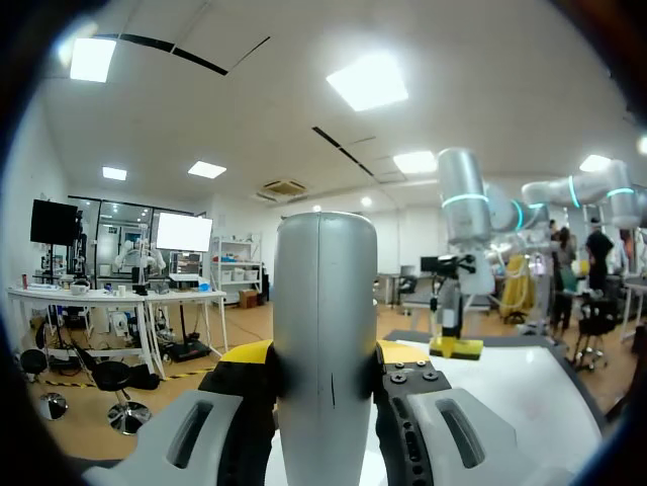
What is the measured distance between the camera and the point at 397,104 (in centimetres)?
178.8

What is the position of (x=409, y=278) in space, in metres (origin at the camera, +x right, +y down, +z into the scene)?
(1.729, 0.597, 4.312)

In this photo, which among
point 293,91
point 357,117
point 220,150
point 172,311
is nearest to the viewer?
point 293,91

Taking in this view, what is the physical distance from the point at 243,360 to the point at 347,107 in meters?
2.429

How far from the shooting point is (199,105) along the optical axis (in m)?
1.592

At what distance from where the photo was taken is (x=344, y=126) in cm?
226.4

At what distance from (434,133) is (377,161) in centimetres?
110.9

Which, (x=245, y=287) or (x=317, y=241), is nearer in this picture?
(x=317, y=241)

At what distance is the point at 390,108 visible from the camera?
6.141 feet

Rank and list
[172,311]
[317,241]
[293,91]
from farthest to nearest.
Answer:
[172,311], [293,91], [317,241]

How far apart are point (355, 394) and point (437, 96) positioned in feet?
7.995

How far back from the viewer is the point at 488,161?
2.525 m

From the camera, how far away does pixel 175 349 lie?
1.656 metres

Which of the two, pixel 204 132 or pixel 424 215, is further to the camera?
pixel 424 215

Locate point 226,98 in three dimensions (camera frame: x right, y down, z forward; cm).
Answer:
(-104.0, -155.5, 159.4)

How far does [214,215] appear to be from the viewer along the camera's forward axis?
4.323 meters

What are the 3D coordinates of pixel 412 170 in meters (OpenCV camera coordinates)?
(1.461, -1.392, 3.331)

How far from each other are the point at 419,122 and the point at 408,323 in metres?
3.060

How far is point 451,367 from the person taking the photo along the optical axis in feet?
1.473

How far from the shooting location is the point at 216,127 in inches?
80.60

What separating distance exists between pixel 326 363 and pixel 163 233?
2180mm

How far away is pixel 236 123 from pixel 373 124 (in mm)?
1642

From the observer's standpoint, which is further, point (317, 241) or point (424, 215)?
point (424, 215)
